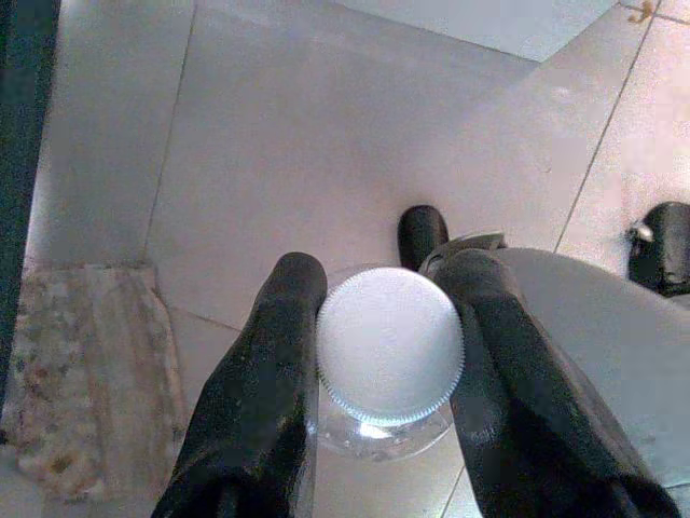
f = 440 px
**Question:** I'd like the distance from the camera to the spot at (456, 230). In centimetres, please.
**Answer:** 61.0

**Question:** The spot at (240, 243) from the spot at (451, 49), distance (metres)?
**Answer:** 0.393

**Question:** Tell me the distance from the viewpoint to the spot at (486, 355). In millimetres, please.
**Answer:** 69

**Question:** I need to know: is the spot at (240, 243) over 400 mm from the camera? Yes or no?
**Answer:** yes

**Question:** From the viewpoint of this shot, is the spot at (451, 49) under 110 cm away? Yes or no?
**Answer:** yes

